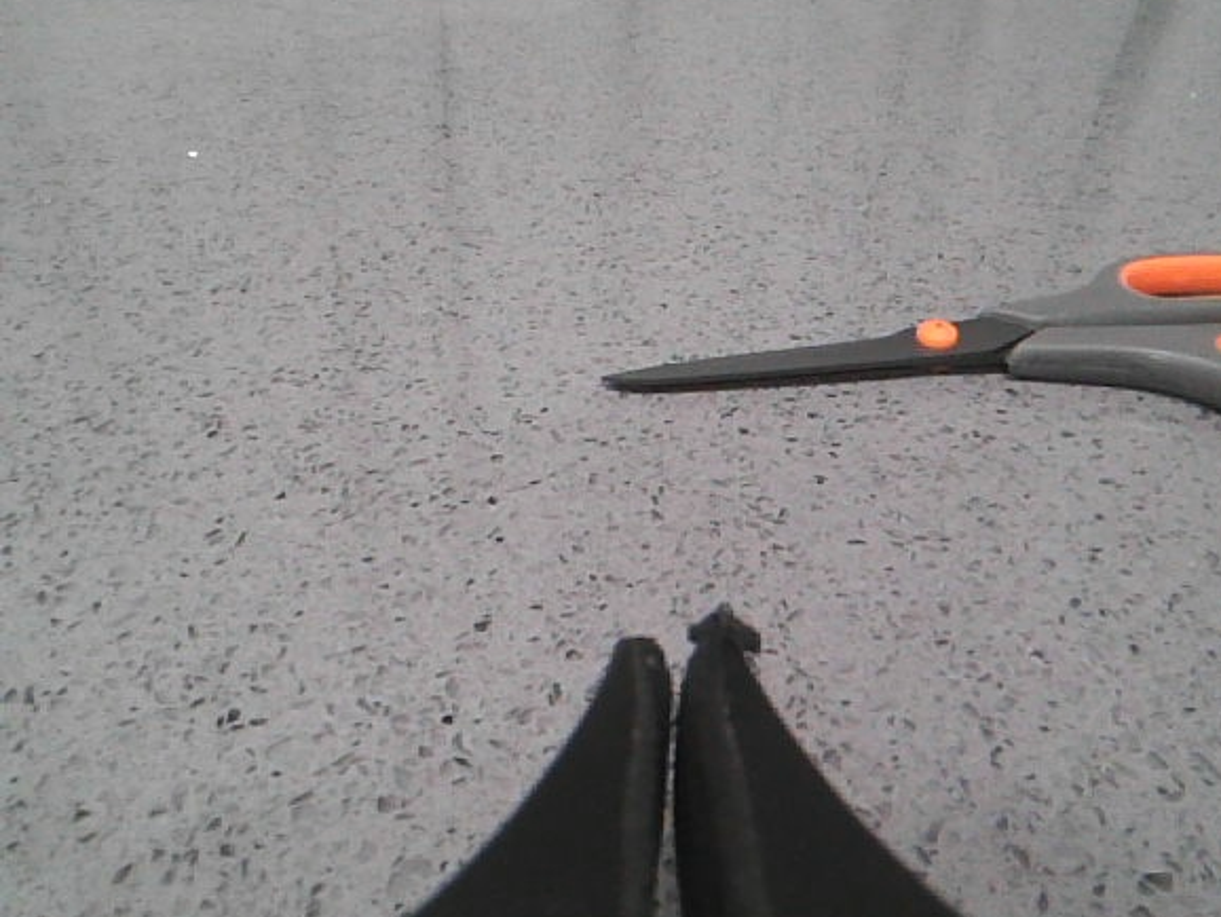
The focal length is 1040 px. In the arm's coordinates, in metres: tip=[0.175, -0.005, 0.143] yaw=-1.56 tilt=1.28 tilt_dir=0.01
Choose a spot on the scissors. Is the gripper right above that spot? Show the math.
Scissors: at (1194, 326)
Going straight down, the gripper lands at: (663, 906)
Error right in the image ~ 0.129 m
Error up in the image ~ 0.144 m
Image right, in the arm's axes = (cos(yaw), sin(yaw)) = (cos(-1.56), sin(-1.56)) = (0.011, -1.000)
Image up, in the arm's axes = (-sin(yaw), cos(yaw)) = (1.000, 0.011)
Move = error right * image right + error up * image up = 0.129 * (0.011, -1.000) + 0.144 * (1.000, 0.011) = (0.145, -0.127) m
Goal = tip + move = (0.175, -0.005) + (0.145, -0.127) = (0.320, -0.132) m
Distance to move = sqrt(0.145**2 + (-0.127)**2) = 0.193 m
Lined up (within 0.02 m)? 0.193 >= 0.02, so no
